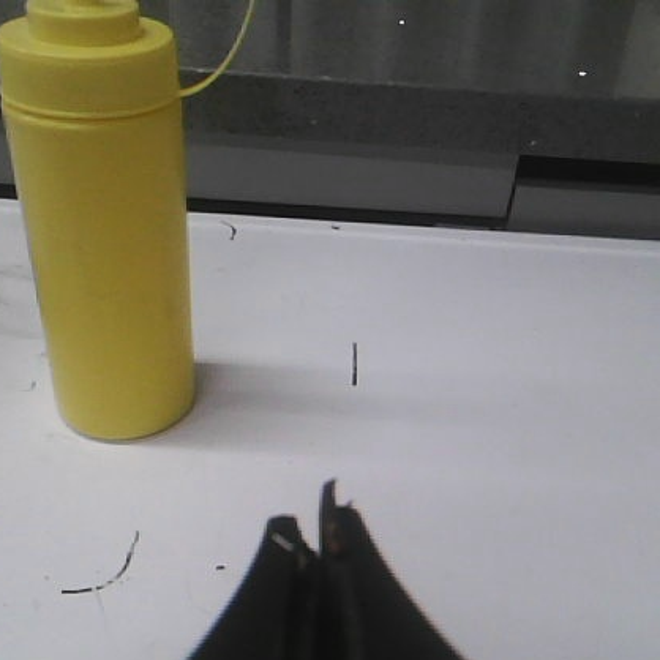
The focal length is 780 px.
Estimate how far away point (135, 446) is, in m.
0.338
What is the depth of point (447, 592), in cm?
28.4
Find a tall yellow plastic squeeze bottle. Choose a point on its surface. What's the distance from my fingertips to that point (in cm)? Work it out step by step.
Where the fingertips would meet: pixel (321, 574), depth: about 11.7 cm
Tall yellow plastic squeeze bottle: pixel (87, 70), depth: about 24.9 cm
Ahead = object depth - fingertip depth = 24.9 - 11.7 = 13.2 cm
Right of the fingertips: about -7.1 cm
Down from the fingertips: about -12.4 cm
Total distance = sqrt(ahead^2 + right^2 + down^2) = sqrt(13.2^2 + (-7.1)^2 + (-12.4)^2) = 19.5 cm
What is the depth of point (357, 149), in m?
0.509
